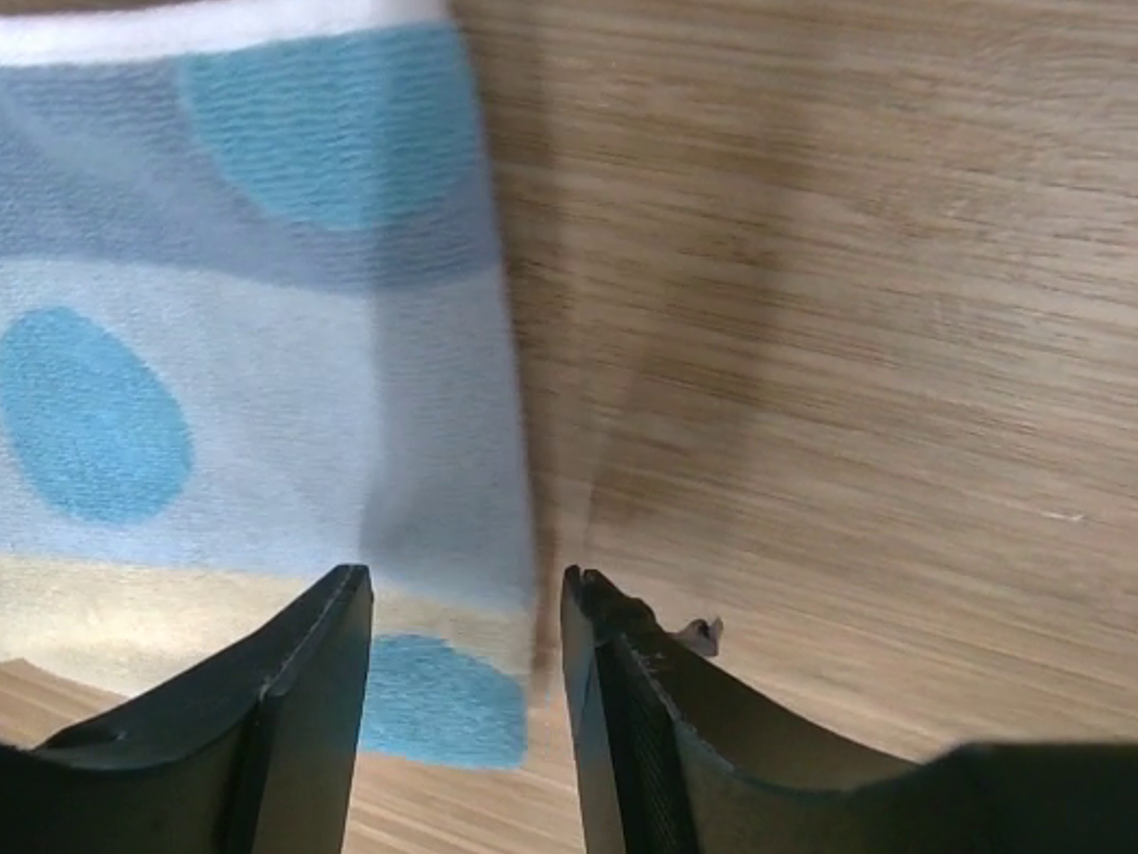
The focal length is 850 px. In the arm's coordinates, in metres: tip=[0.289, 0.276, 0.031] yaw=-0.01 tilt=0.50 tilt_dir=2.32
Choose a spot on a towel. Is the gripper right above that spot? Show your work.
Towel: at (144, 318)
Going straight down, the gripper lands at: (484, 552)
Offset right in the picture ≈ -0.062 m
Offset up in the picture ≈ 0.039 m
Picture right, in the arm's axes = (cos(yaw), sin(yaw)) = (cos(-0.01), sin(-0.01)) = (1.000, -0.010)
Picture up, in the arm's axes = (-sin(yaw), cos(yaw)) = (0.010, 1.000)
Move = offset right × picture right + offset up × picture up = -0.062 × (1.000, -0.010) + 0.039 × (0.010, 1.000) = (-0.062, 0.040) m
New position = tip + move = (0.289, 0.276) + (-0.062, 0.040) = (0.227, 0.316) m
Distance to move = √((-0.062)² + 0.040²) = 0.074 m
Lined up (within 0.02 m)? 0.074 ≥ 0.02, so no
